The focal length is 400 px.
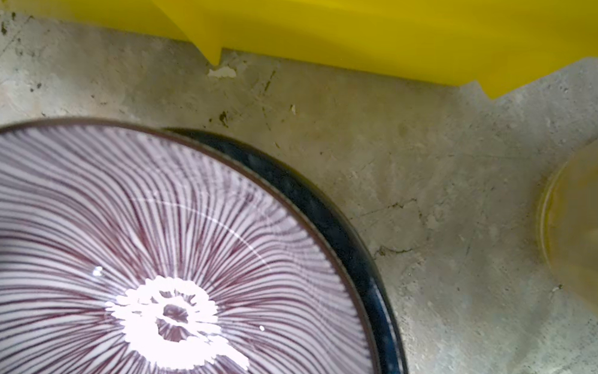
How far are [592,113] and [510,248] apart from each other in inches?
2.13

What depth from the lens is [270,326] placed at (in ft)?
0.375

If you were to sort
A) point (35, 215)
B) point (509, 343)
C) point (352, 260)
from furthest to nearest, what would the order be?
1. point (509, 343)
2. point (35, 215)
3. point (352, 260)

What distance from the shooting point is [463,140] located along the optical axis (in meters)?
0.158

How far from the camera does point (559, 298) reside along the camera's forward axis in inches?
6.07

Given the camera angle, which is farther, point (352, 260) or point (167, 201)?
point (167, 201)

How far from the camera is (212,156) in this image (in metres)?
0.083

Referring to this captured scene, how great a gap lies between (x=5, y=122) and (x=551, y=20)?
197mm

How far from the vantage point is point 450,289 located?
6.21 inches

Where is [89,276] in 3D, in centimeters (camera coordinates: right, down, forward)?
(-6.1, 2.5, 11.5)

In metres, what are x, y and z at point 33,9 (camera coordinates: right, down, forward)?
(-0.103, -0.064, 0.166)

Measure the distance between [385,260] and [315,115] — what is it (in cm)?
6.1

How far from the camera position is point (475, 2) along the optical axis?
6.6 cm

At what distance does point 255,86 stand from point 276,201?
0.094 metres

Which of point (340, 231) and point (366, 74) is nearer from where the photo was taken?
point (340, 231)

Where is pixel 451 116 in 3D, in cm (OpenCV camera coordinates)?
(5.8, -2.4, 15.9)

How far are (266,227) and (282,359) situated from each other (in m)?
0.038

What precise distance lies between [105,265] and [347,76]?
0.353 feet

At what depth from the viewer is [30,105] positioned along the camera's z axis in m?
0.175

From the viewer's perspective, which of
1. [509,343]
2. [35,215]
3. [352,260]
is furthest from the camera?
[509,343]

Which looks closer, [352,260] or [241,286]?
[352,260]

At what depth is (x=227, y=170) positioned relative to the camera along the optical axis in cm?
8.9

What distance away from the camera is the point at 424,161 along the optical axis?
6.28 inches
